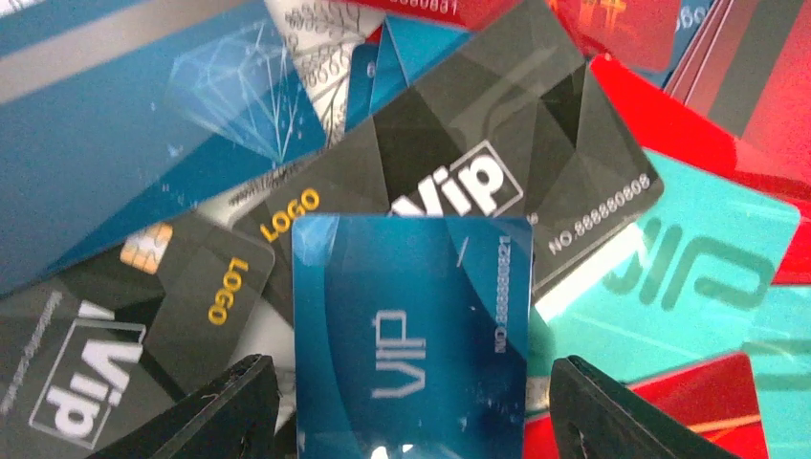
Would a hand coming straight in from the left edge of the frame pass the teal VIP card @ (x=654, y=308)'s horizontal position before reaching the blue card @ (x=412, y=284)'s? no
Using pixel coordinates with the origin at the top-left corner, does the red VIP card @ (x=705, y=396) have a smaller x value than the blue card @ (x=412, y=284)? no
